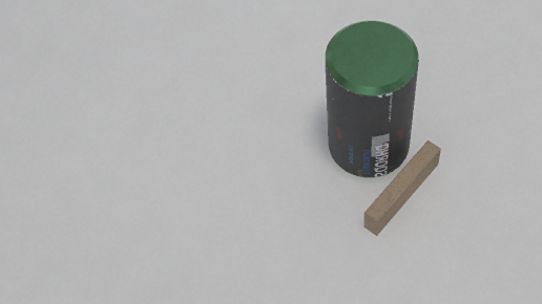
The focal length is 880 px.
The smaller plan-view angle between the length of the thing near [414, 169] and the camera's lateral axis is 49 degrees.
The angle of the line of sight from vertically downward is 32 degrees.
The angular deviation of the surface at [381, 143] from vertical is 0 degrees.
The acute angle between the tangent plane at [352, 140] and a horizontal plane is 90 degrees.
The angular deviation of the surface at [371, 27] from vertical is 90 degrees.
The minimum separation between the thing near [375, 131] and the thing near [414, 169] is 1.0 cm.
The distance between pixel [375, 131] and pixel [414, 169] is 5.5 cm.
